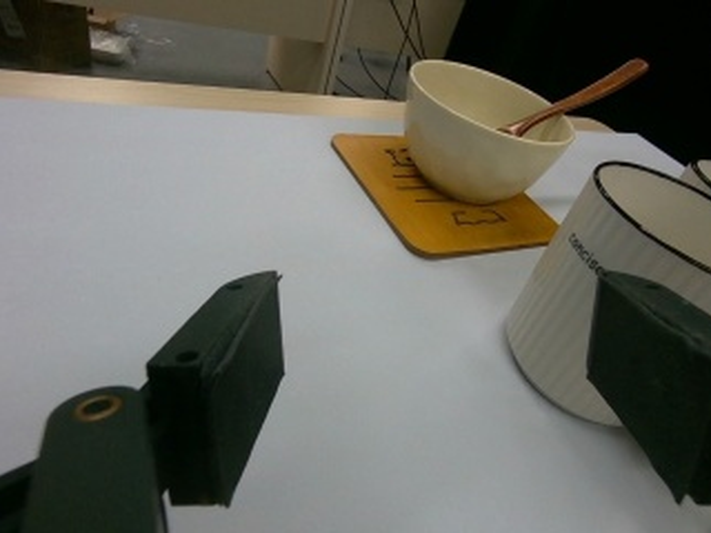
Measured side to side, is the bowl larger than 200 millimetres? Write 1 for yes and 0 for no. 0
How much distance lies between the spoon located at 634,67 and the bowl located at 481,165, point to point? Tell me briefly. 155 millimetres or so.
